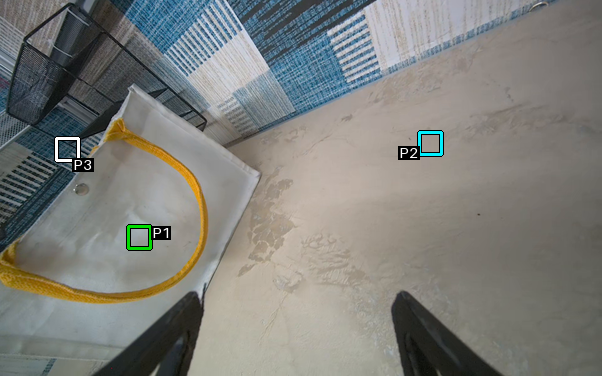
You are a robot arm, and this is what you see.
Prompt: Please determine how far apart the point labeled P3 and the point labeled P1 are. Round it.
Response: 62 cm

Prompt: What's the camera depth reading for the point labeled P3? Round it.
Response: 65 cm

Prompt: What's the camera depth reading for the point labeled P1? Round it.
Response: 31 cm

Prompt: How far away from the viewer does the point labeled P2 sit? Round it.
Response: 27 cm

